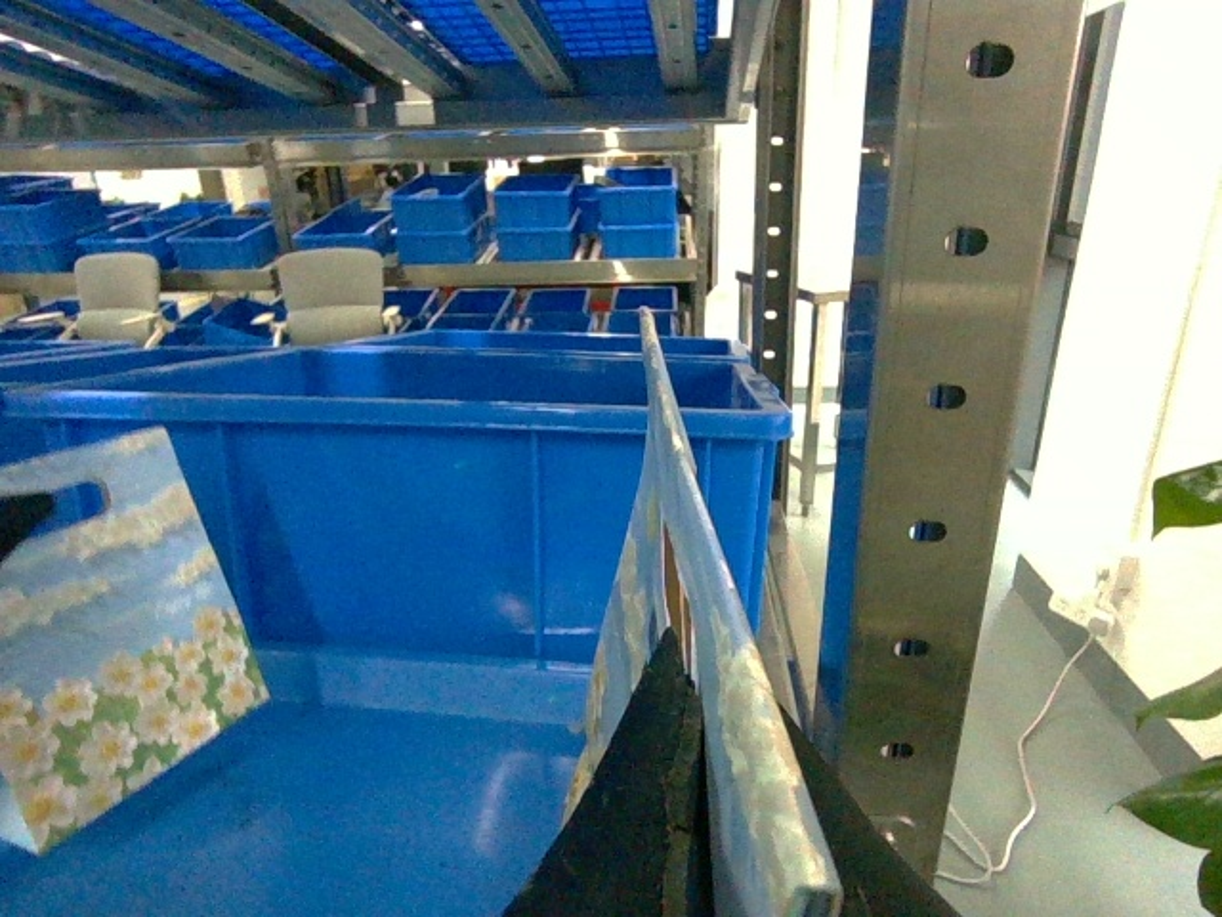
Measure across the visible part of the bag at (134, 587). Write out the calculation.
Actual size ≈ 17.1 cm
Edge pixels: (134, 430), (134, 789)
Size in the image = 789 - 430 = 359 px
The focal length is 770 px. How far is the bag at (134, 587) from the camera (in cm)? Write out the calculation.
Distance = focal length * actual size / size in the image = 770 * 17.1 / 359 = 36.7 cm
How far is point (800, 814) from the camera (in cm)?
6.6
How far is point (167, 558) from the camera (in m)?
0.386
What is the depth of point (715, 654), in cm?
8.4
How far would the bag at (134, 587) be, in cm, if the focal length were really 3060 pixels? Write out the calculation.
Distance = focal length * actual size / size in the image = 3060 * 17.1 / 359 = 145.8 cm
